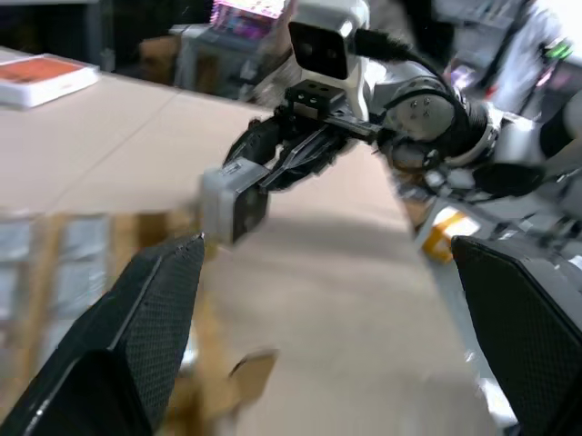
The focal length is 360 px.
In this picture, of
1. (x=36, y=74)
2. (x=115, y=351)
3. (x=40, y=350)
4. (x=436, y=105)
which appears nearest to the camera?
(x=115, y=351)

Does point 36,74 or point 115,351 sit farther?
point 36,74

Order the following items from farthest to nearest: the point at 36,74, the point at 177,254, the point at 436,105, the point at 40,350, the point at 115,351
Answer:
the point at 36,74 → the point at 436,105 → the point at 40,350 → the point at 177,254 → the point at 115,351

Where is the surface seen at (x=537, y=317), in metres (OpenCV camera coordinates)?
(0.046, 0.018, 0.066)

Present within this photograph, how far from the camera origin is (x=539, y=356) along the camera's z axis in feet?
0.22

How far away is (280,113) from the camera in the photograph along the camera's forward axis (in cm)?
27.9

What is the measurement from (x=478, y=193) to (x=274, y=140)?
250 millimetres

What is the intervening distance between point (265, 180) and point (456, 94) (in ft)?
0.65

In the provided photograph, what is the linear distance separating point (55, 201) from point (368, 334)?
33.2cm

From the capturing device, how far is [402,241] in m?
0.42

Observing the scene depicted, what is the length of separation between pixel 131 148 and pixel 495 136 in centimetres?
43.7

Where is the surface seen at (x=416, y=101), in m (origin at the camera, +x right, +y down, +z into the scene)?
(0.109, -0.104, 0.313)

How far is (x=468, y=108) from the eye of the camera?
1.066 ft

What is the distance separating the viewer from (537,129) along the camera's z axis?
0.34m

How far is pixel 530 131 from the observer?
0.35m

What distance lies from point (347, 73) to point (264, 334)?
20.4 centimetres

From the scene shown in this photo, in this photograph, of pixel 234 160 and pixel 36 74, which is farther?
pixel 36 74

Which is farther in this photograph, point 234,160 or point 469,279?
point 234,160

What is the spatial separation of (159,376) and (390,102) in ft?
0.99

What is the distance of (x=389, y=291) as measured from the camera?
349 millimetres

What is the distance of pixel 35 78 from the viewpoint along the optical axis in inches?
22.13

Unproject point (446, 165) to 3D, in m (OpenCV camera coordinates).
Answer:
(0.163, -0.057, 0.376)

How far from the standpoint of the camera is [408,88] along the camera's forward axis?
0.31 metres
